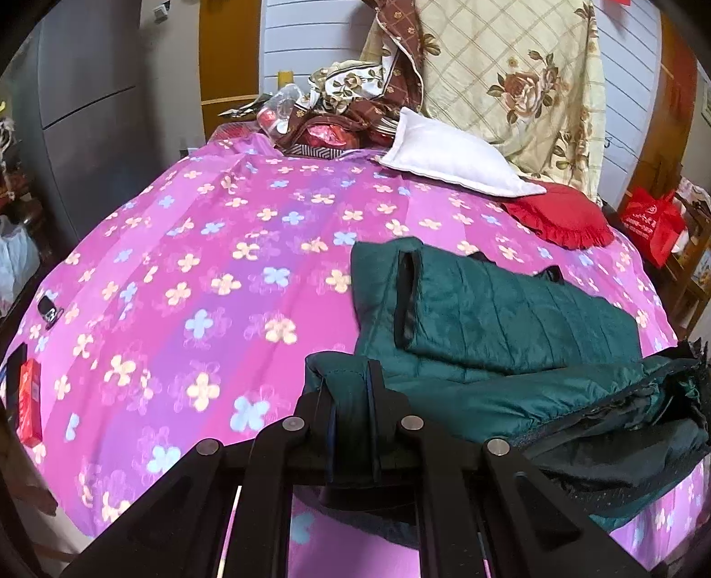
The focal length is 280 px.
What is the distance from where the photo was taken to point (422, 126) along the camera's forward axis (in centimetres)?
71.2

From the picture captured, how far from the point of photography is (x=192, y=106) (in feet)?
3.358

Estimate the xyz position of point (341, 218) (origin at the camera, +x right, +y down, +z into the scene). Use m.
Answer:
(-0.024, -0.124, 0.482)

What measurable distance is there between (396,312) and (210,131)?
54.04 inches

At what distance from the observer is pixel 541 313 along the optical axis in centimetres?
25.7

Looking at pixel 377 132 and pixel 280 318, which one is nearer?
pixel 280 318

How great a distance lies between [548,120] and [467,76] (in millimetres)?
340

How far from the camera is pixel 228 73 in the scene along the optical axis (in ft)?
2.888

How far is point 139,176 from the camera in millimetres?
1034

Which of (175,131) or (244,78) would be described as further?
(175,131)

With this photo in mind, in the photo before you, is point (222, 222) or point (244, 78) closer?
point (222, 222)

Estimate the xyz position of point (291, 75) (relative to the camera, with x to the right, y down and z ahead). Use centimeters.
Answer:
(-25.5, -86.1, 85.9)

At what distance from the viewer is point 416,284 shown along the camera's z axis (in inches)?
10.19

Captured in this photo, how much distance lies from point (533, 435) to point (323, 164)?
2.321 ft

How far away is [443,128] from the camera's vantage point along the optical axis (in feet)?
2.326

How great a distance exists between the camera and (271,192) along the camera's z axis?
1.789ft
